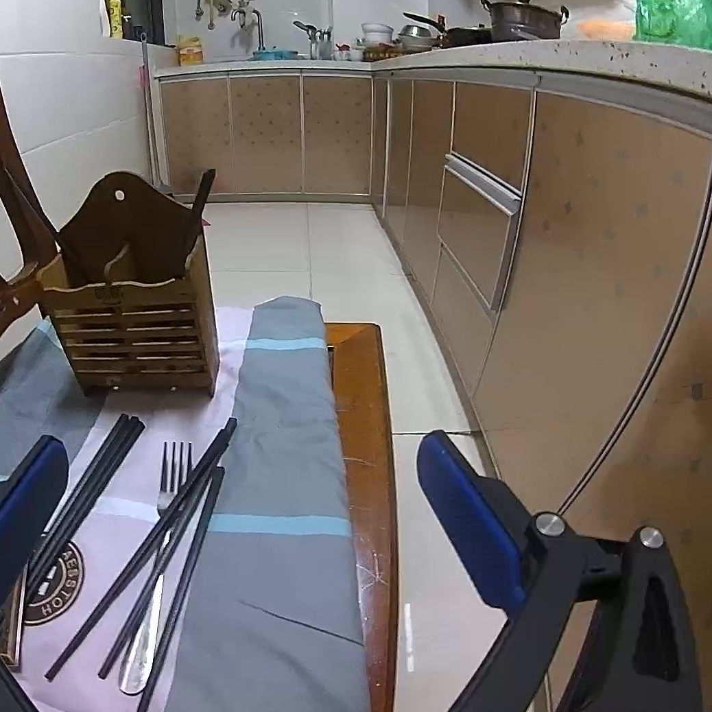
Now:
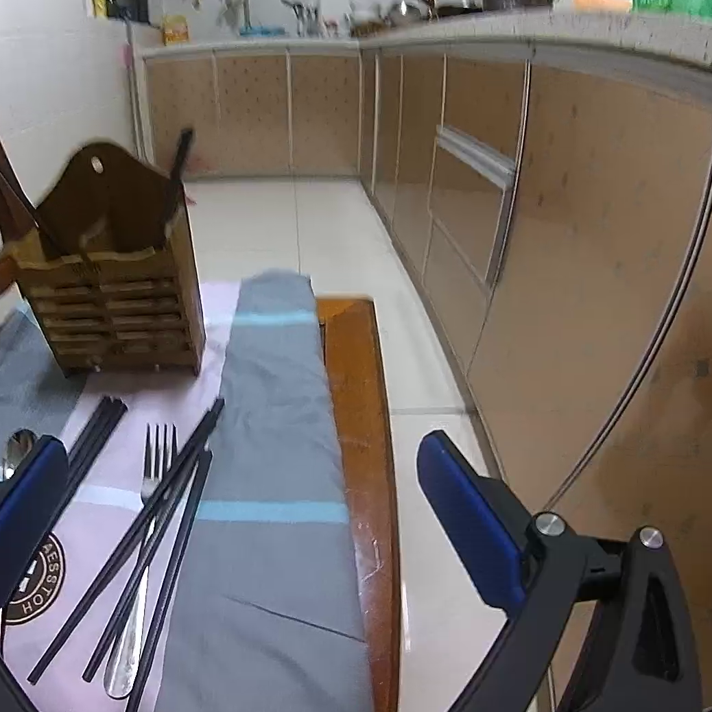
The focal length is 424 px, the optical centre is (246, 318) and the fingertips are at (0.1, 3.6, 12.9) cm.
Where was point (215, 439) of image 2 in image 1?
[228, 457]
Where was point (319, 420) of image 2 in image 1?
[327, 440]
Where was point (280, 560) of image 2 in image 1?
[287, 569]
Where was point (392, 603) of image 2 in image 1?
[389, 610]
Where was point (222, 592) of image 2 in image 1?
[233, 598]
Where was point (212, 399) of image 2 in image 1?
[225, 419]
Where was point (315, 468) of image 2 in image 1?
[321, 485]
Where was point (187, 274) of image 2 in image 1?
[204, 300]
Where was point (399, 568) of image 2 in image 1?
[397, 579]
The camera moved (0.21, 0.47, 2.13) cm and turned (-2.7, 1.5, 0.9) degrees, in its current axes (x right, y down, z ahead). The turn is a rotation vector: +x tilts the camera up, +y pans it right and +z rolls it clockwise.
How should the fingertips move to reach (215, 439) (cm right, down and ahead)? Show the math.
Same point in image 1: (228, 457)
Lens distortion: small
Without the rotation = (228, 457) rotated by (2.7, -1.5, -0.9) degrees = (219, 436)
Shift in x = 219 − 215 = 4 px, too small to triangulate
Depth ≈ 31.0 cm
Right of the camera ≈ -2.3 cm
Down from the camera ≈ 9.2 cm
From the fingertips = (right, down, depth) − fingertips = (-2.3, 9.2, 31.0) − (0.1, 3.6, 12.9) = (-2.4, 5.6, 18.1) cm
Is that point where the fingertips would close? no
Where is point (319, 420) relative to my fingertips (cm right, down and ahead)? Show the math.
Same point in image 1: (327, 440)
Lens distortion: small
Without the rotation = (327, 440) rotated by (2.7, -1.5, -0.9) degrees = (316, 417)
Shift in x = 316 − 319 = -3 px, too small to triangulate
Depth ≈ 31.2 cm
Right of the camera ≈ 5.6 cm
Down from the camera ≈ 7.8 cm
From the fingertips = (right, down, depth) − fingertips = (5.6, 7.8, 31.2) − (0.1, 3.6, 12.9) = (5.5, 4.2, 18.3) cm
Is that point where the fingertips would close? no
